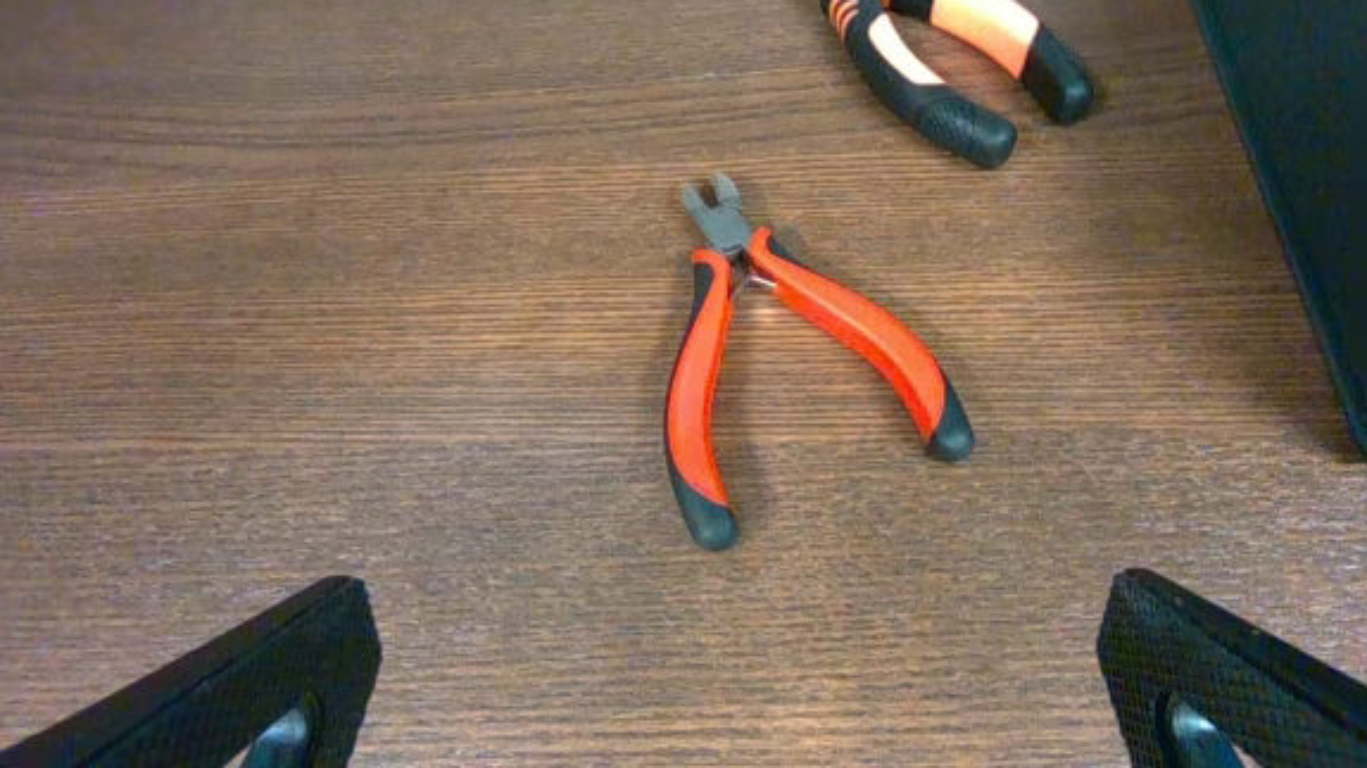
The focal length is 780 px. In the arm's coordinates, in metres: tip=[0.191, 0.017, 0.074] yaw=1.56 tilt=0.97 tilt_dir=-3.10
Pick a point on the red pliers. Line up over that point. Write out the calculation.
Red pliers: at (845, 315)
Going straight down, the gripper lands at: (769, 684)
Offset right in the picture ≈ 0.021 m
Offset up in the picture ≈ 0.087 m
Picture right, in the arm's axes = (cos(yaw), sin(yaw)) = (cos(1.56), sin(1.56)) = (0.011, 1.000)
Picture up, in the arm's axes = (-sin(yaw), cos(yaw)) = (-1.000, 0.011)
Move = offset right * picture right + offset up * picture up = 0.021 * (0.011, 1.000) + 0.087 * (-1.000, 0.011) = (-0.087, 0.022) m
Goal = tip + move = (0.191, 0.017) + (-0.087, 0.022) = (0.104, 0.039) m
Distance to move = sqrt((-0.087)^2 + 0.022^2) = 0.090 m
Lined up before moving (within 0.02 m)? 0.090 >= 0.02, so no
